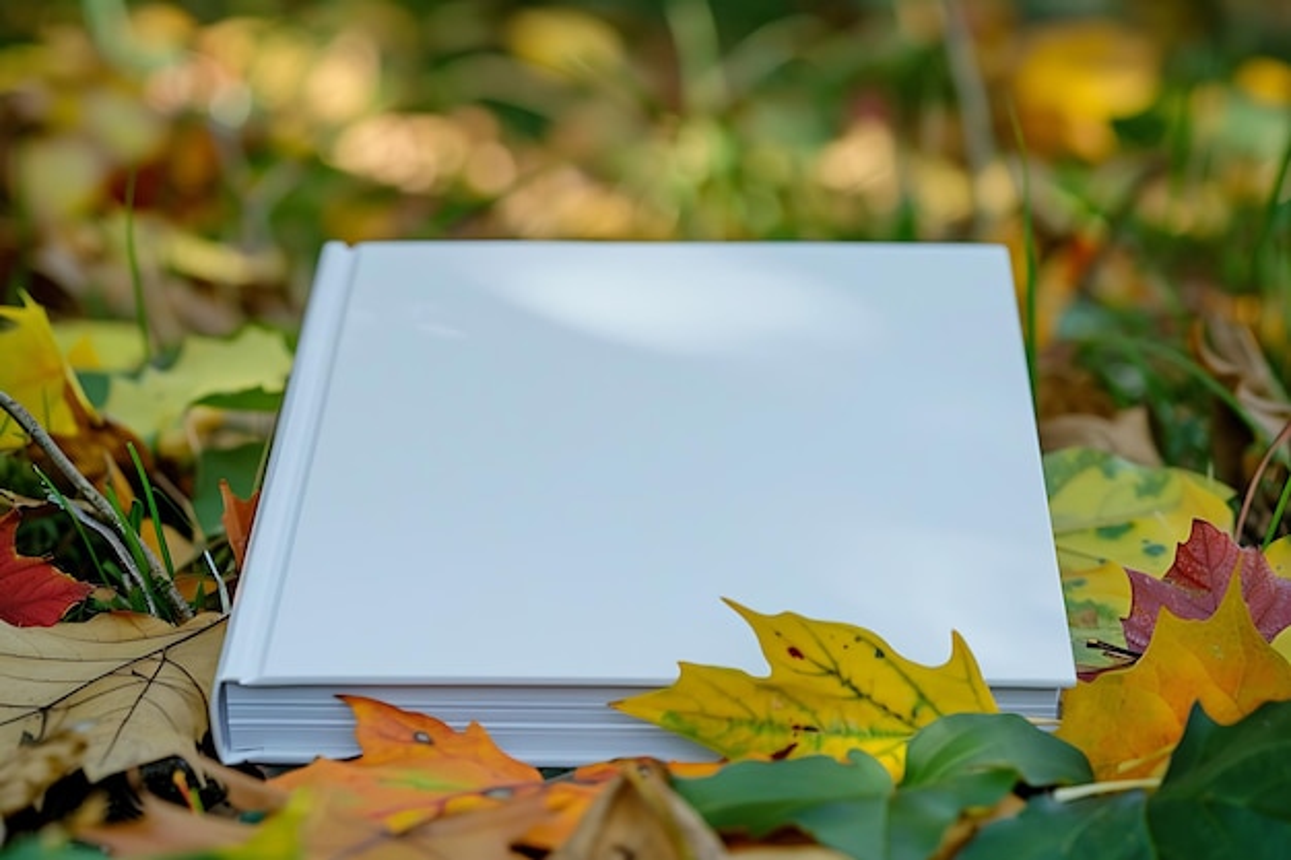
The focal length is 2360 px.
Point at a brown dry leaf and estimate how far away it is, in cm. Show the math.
Pixel: (1104, 434)
Edge pixels: (1040, 427), (1155, 444)
Apparent span = √((1155 − 1040)² + (444 − 427)²) = 116 px
Physical span ≈ 3.8 cm
Depth = focal length × physical span ÷ apparent span = 2360 × 3.8 ÷ 116 = 77.3 cm
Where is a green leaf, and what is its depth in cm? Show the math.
Pixel: (797, 797)
Edge pixels: (677, 792), (885, 799)
Apparent span = √((885 − 677)² + (799 − 792)²) = 208 px
Physical span ≈ 4.7 cm
Depth = focal length × physical span ÷ apparent span = 2360 × 4.7 ÷ 208 = 53.3 cm
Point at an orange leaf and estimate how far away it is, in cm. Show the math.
Pixel: (413, 768)
Edge pixels: (277, 778), (541, 774)
Apparent span = √((541 − 277)² + (778 − 774)²) = 264 px
Physical span ≈ 6.3 cm
Depth = focal length × physical span ÷ apparent span = 2360 × 6.3 ÷ 264 = 56.3 cm
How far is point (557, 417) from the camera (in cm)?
65.5
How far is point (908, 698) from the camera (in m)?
0.570
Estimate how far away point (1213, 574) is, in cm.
61.0
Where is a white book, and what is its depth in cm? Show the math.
Pixel: (634, 483)
Edge pixels: (256, 539), (1030, 427)
Apparent span = √((1030 − 256)² + (539 − 427)²) = 782 px
Physical span ≈ 20.9 cm
Depth = focal length × physical span ÷ apparent span = 2360 × 20.9 ÷ 782 = 63.1 cm
